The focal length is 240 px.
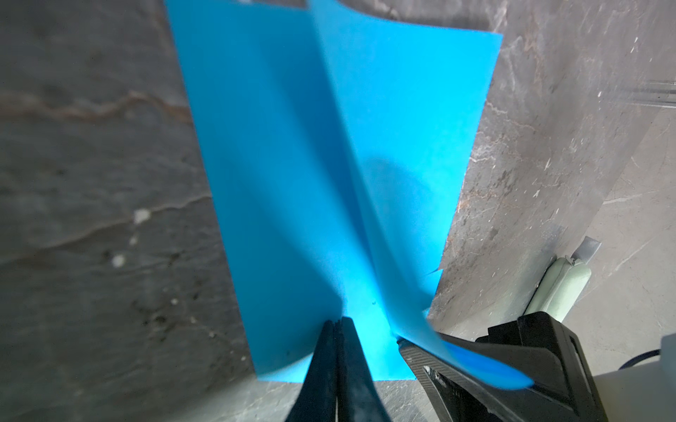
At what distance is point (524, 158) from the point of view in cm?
14.9

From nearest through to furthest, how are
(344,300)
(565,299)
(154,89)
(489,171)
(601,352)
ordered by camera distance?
1. (154,89)
2. (344,300)
3. (489,171)
4. (565,299)
5. (601,352)

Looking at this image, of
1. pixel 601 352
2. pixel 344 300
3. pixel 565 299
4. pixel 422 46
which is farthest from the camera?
pixel 601 352

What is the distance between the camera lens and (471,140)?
0.333ft

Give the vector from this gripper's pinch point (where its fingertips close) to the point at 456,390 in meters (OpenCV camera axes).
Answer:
(0.070, 0.052, 0.042)

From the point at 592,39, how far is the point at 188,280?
0.233 metres

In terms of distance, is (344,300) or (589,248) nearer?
(344,300)

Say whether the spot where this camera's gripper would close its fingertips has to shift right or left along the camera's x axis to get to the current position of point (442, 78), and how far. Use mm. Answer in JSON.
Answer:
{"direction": "right", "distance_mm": 36}

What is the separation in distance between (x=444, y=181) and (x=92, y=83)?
10.7 centimetres

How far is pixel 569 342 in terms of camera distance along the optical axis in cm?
13.6

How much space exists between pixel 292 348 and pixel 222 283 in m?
0.042

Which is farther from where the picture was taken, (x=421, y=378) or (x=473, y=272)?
(x=473, y=272)

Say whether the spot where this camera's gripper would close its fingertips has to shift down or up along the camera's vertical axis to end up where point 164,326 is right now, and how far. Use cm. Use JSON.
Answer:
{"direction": "up", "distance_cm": 2.2}

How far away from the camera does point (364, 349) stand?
4.53 inches

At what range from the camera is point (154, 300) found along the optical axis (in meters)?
0.053

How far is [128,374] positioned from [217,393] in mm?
28

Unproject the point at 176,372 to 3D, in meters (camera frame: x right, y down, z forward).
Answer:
(-0.043, 0.043, 0.063)

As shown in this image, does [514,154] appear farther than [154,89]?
Yes

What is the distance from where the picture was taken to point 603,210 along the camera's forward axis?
0.541m

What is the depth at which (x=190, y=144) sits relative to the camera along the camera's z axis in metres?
0.046

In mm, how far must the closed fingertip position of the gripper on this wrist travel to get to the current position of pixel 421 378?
73

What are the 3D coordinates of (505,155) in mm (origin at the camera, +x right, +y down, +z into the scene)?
(94, -23, 131)

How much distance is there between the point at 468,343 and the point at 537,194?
140 millimetres

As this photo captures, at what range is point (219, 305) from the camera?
6.3 centimetres

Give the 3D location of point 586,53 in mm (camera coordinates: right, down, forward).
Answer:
(152, -83, 143)

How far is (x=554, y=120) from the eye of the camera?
154 millimetres

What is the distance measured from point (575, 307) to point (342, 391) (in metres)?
0.744
